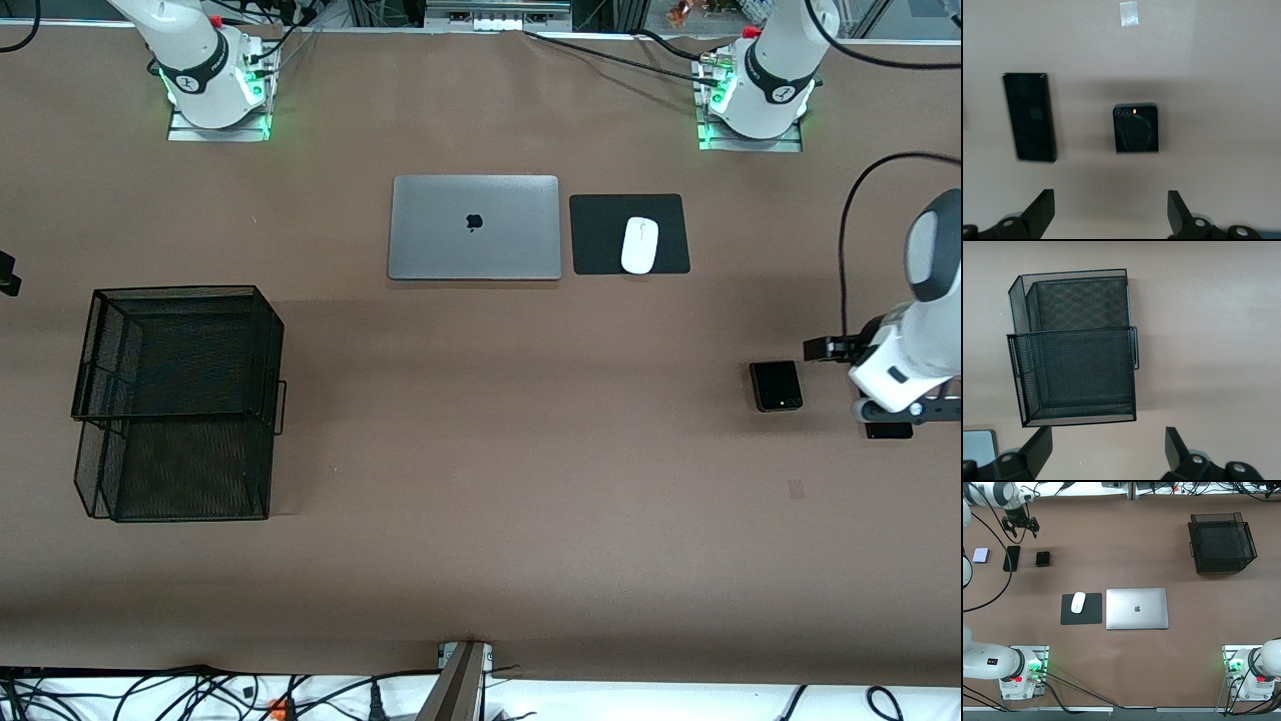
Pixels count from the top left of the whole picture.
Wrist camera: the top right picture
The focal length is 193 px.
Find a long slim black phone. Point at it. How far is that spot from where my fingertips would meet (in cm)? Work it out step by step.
Where the fingertips would meet: pixel (1111, 194), depth: about 16.4 cm
Long slim black phone: pixel (1030, 116), depth: about 32.3 cm
Forward = object depth - fingertip depth = 32.3 - 16.4 = 15.9 cm
Right of the fingertips: about -14.7 cm
Down from the fingertips: about -7.0 cm
Distance = sqrt(forward^2 + right^2 + down^2) = sqrt(15.9^2 + (-14.7)^2 + (-7.0)^2) = 22.8 cm
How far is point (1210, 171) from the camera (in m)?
0.34
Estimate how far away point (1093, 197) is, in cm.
38.2
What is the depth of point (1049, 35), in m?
0.28
